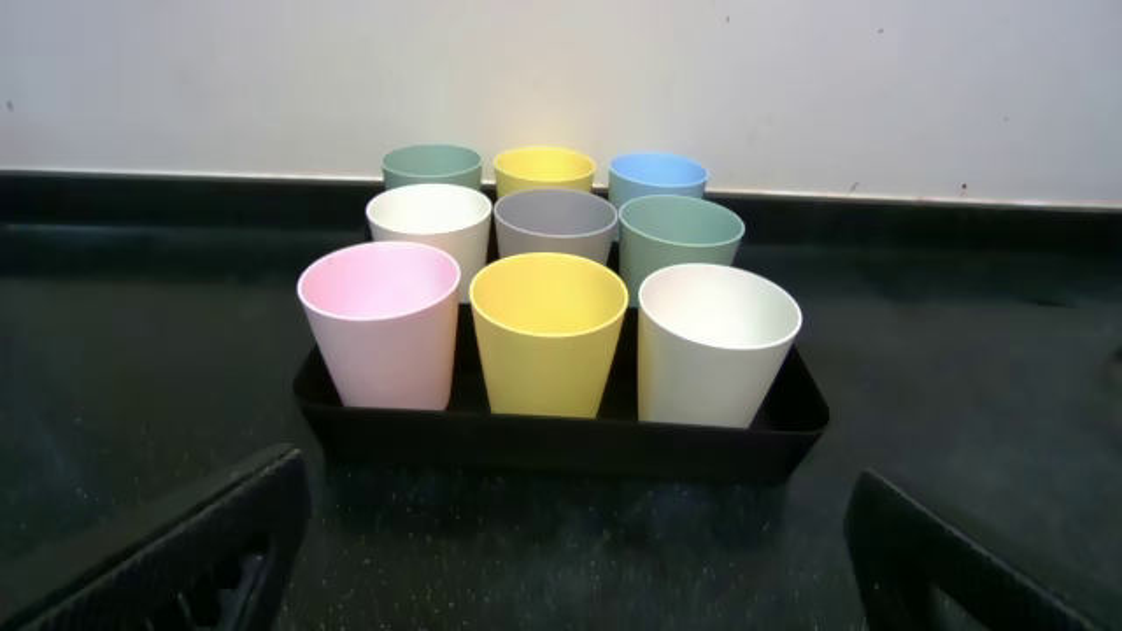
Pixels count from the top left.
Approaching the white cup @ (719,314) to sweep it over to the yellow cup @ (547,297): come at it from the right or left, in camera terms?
right
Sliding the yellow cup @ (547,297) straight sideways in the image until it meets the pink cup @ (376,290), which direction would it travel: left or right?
left
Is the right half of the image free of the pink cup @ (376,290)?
yes
